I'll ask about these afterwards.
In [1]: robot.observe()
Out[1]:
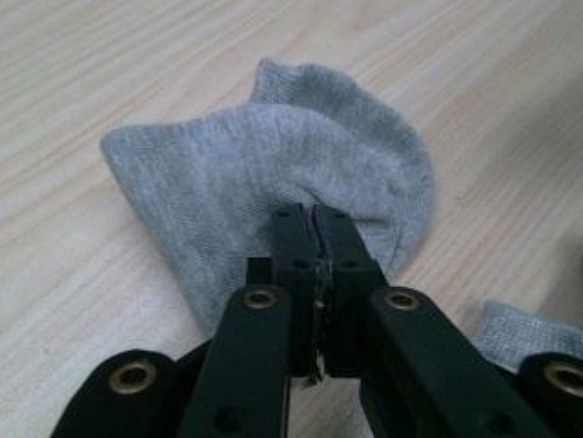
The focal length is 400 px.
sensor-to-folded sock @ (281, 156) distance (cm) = 10.8
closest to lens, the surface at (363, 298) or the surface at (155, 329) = surface at (363, 298)
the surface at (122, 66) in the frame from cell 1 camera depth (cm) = 15.6
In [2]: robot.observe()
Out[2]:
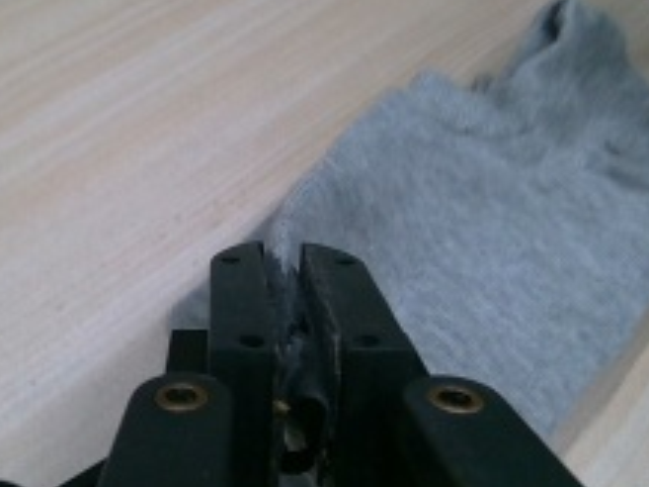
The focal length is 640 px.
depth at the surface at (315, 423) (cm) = 8.1
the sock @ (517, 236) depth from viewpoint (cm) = 15.4
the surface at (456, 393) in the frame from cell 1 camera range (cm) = 4.9
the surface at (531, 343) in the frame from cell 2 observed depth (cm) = 13.7
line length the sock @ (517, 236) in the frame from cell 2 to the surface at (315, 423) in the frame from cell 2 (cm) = 8.9
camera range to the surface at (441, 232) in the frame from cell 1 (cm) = 12.5
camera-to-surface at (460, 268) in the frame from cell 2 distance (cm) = 14.4
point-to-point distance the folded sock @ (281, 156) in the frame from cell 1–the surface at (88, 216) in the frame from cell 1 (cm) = 6.6
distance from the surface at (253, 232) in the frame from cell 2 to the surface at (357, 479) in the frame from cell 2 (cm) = 9.8
